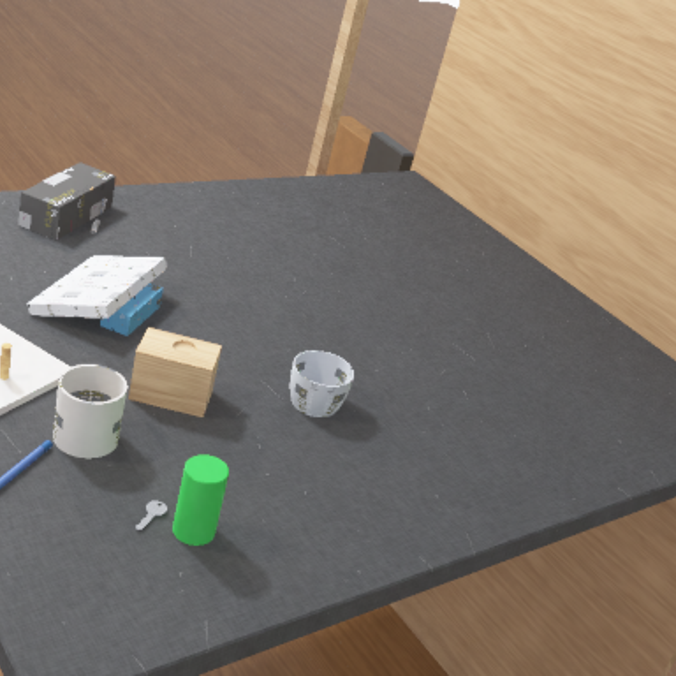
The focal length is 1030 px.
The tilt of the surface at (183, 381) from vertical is 0°.
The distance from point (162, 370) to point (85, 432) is 4.7 inches.
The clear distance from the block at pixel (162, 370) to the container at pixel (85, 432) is 1.9 inches.
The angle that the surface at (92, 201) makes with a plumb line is 1°.
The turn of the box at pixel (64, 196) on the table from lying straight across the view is 70°.
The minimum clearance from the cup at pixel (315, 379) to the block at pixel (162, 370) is 3.2 inches.
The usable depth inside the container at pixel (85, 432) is 2.3 inches.
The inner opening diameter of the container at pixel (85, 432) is 2.3 inches.
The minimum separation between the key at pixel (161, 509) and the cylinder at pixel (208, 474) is 0.5 inches.
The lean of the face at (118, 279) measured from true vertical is 70°.
